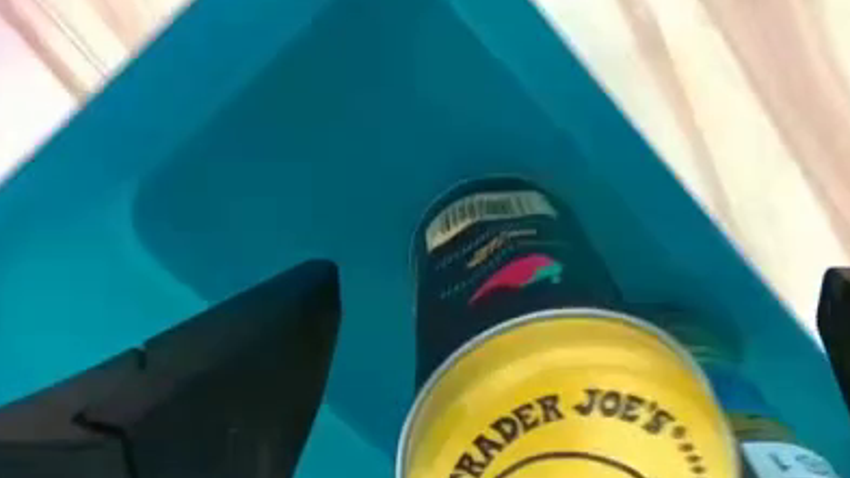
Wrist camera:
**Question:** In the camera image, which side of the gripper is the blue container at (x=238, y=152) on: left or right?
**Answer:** left

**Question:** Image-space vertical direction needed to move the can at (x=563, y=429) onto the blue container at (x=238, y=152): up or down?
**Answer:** up

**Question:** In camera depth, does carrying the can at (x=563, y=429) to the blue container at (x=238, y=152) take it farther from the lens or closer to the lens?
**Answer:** farther

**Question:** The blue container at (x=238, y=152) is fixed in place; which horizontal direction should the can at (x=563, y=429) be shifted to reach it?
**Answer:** left

